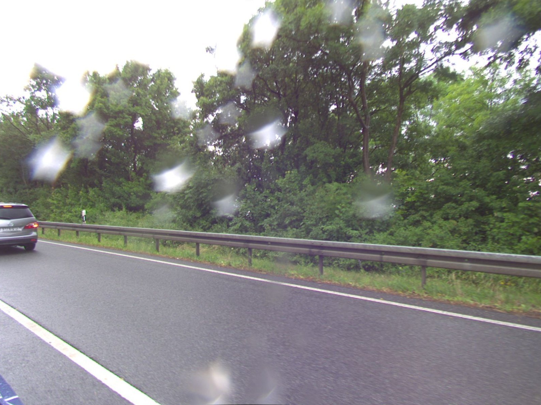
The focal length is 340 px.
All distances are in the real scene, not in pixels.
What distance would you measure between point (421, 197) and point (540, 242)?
2724 mm

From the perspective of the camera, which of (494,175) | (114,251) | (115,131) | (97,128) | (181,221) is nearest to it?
(494,175)

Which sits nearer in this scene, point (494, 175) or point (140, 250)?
point (494, 175)

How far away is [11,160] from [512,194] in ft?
111

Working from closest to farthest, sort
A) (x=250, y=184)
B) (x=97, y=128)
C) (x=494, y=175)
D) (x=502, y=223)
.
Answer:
(x=502, y=223), (x=494, y=175), (x=250, y=184), (x=97, y=128)

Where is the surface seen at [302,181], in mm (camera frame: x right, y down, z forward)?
(1094, -708, 11616)

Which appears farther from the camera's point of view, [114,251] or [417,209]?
[114,251]

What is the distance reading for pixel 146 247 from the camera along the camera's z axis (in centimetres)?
1300

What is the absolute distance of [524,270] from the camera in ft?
16.5

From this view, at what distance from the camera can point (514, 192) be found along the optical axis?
28.1 ft

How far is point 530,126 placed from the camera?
819 cm

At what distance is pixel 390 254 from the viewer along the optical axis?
6.27 metres

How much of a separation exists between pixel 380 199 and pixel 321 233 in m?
1.75

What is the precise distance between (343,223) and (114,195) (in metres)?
16.8

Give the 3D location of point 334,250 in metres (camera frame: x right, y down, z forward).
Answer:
(1.27, 0.95, 6.88)

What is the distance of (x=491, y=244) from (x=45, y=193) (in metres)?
29.5

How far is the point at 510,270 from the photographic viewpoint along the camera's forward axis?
5120 mm

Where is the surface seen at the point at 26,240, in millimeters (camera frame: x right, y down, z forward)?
(-6955, 1045, 9247)

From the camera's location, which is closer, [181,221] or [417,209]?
[417,209]

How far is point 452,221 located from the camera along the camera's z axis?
8091 millimetres

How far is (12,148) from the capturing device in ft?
91.1

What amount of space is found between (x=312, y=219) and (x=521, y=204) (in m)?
4.97

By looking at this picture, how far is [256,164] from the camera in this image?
13.4m
